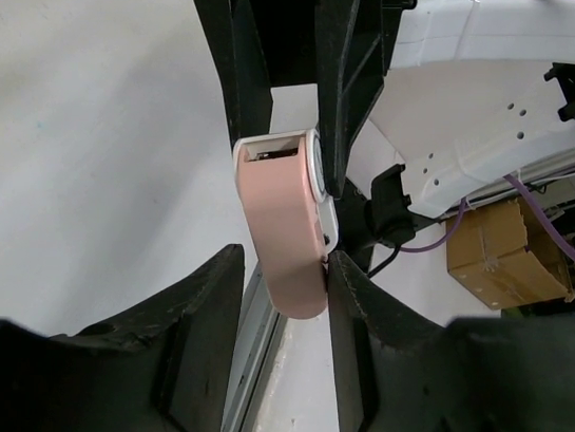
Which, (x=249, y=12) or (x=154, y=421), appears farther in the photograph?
(x=249, y=12)

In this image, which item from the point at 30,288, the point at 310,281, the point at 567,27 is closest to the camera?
the point at 310,281

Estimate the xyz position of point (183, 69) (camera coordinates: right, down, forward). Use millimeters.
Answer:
(-128, -180, 507)

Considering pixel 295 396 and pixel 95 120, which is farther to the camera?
pixel 295 396

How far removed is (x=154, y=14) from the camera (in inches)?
19.84

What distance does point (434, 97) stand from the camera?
73.7cm

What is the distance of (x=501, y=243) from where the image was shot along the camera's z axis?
75.5 centimetres

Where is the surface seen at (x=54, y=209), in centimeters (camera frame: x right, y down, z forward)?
(-19.4, -0.5, 34.9)

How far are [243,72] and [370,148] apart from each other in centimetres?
64.2

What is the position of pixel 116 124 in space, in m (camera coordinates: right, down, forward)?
(-0.171, -0.092, 0.417)

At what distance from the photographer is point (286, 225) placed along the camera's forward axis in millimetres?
136

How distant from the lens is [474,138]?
1.401 feet

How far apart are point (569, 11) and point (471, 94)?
0.48m

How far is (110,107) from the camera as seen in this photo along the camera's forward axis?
41.9cm

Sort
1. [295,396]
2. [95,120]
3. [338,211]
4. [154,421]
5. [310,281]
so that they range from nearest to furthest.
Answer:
[154,421] → [310,281] → [95,120] → [295,396] → [338,211]

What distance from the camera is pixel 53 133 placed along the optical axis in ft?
1.21

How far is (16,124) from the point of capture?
0.35m

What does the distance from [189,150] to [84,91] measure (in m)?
0.12

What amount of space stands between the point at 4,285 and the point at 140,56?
284 millimetres

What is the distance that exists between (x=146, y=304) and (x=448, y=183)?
41.7cm

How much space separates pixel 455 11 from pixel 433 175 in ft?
0.75

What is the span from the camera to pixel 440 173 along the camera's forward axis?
45.7 centimetres

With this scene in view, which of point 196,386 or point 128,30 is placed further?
point 128,30
